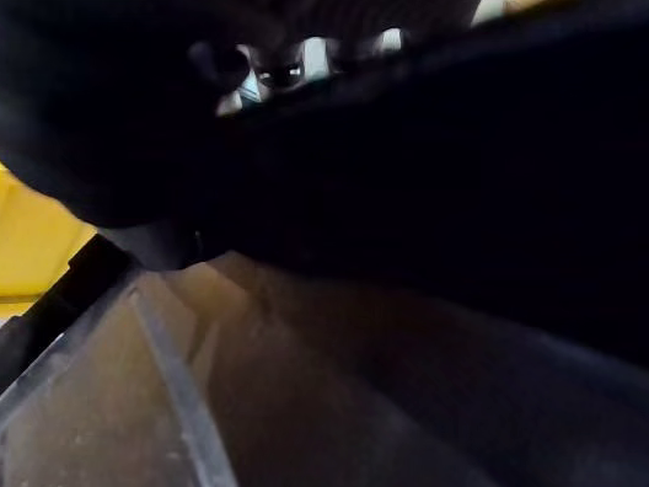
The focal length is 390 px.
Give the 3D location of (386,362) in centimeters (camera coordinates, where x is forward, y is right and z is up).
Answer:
(9.2, 1.5, -2.8)

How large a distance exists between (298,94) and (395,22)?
0.024m

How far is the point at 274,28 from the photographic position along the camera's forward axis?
6.5 cm

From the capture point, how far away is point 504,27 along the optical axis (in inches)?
2.72

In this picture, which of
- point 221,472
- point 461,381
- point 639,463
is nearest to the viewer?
point 639,463

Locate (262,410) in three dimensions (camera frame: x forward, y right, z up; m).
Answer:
(0.117, -0.019, -0.052)

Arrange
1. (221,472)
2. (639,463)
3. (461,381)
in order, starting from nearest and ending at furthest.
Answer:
(639,463)
(461,381)
(221,472)

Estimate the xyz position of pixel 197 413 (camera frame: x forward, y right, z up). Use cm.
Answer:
(13.5, -4.6, -6.2)

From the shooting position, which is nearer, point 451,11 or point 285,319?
point 451,11

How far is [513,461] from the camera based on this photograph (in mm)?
68

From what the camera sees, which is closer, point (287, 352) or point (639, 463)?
point (639, 463)

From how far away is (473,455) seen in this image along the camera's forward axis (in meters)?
0.071

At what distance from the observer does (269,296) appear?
145 millimetres

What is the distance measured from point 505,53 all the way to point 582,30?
0.011 m

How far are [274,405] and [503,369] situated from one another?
0.222 ft

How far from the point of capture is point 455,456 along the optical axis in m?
0.072

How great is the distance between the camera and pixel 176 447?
127 mm

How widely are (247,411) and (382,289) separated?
2.46 inches

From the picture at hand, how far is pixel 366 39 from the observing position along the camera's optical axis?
8.2 centimetres

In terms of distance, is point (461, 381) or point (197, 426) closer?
point (461, 381)

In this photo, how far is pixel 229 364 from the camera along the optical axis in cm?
14.3

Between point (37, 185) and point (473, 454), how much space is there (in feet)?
0.340
